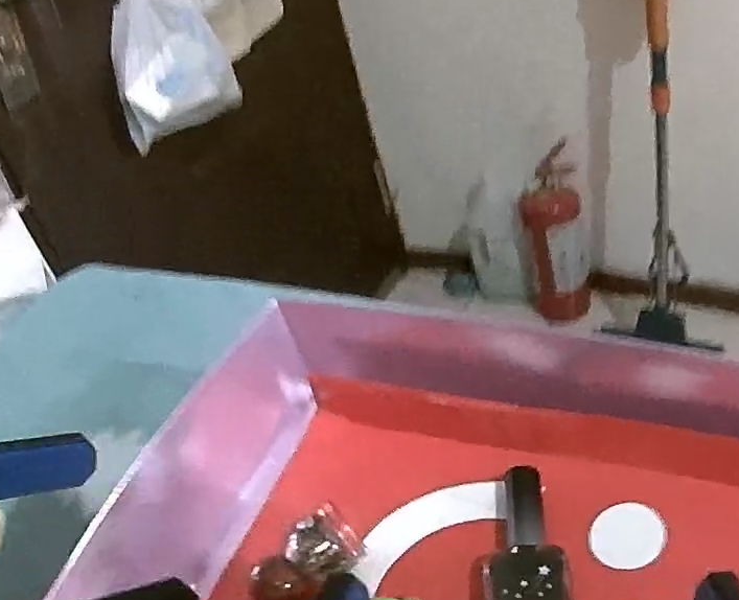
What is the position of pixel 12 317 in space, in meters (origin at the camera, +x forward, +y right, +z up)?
(0.754, -0.476, 0.001)

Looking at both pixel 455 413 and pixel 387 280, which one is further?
pixel 387 280

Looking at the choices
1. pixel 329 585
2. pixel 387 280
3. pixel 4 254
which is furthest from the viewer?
pixel 387 280

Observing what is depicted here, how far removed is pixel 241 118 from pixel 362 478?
987 millimetres

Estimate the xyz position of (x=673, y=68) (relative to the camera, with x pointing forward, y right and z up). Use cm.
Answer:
(102.5, 52.0, 44.7)

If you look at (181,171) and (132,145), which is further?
(181,171)

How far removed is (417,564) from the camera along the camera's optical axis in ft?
0.869

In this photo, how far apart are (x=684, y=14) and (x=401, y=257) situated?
3.139 feet

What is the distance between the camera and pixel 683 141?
1.104m

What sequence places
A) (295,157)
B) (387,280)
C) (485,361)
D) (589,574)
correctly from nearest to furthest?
(589,574) < (485,361) < (295,157) < (387,280)

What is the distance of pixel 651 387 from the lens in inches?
9.55

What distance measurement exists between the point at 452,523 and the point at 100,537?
0.161m

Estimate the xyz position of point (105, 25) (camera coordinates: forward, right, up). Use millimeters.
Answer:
(879, -430, 434)

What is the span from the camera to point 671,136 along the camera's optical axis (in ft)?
3.649

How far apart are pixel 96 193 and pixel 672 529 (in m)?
0.931

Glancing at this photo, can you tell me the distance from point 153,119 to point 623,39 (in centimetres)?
80.6

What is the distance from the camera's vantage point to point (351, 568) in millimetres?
263

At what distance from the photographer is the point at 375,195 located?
5.122ft

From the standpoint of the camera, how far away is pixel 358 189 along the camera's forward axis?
150.6 centimetres

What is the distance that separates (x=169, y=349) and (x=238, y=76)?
0.816 metres

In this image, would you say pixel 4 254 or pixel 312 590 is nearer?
pixel 312 590

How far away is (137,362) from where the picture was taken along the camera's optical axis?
1.535 feet

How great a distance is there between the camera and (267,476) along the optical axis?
0.331 meters
